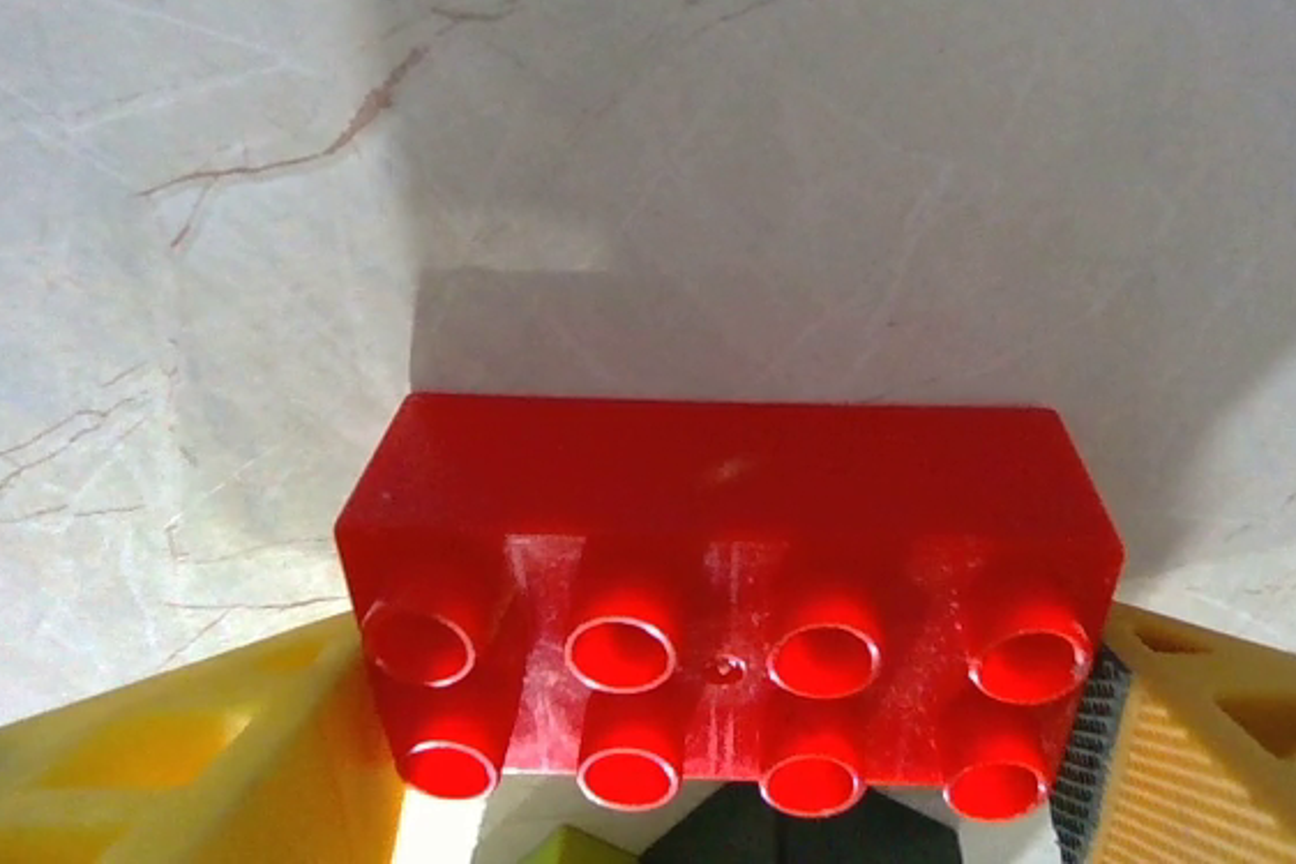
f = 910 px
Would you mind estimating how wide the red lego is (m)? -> 0.034 m
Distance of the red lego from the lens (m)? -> 0.071 m
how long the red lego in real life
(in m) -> 0.062 m
